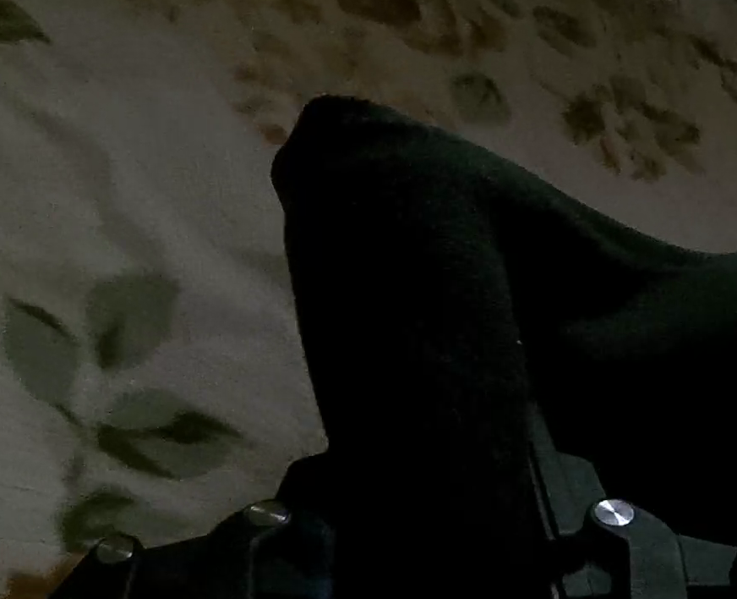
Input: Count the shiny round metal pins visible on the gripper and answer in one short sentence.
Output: There are three shiny round metal pins visible on the gripper.
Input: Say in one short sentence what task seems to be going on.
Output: The gripper seems to be handling a dark piece of fabric, perhaps to fold or move it, on a floral cloth.
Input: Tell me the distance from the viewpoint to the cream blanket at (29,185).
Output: Around 8.4 in.
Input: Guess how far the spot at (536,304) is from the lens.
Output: Around 4.9 in.
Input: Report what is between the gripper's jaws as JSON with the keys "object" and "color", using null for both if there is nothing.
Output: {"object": "cloth", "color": "black"}
